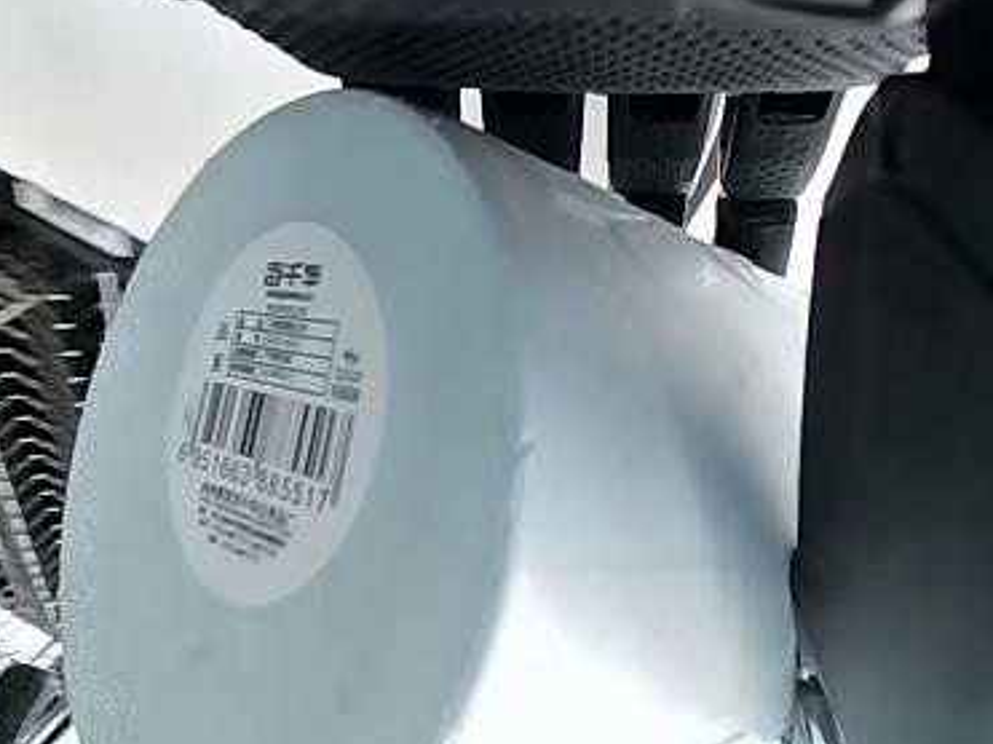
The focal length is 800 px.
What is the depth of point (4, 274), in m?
0.385
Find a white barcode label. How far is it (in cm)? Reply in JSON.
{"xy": [285, 378], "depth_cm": 7.1}
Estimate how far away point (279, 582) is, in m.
0.065
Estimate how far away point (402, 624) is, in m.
0.056
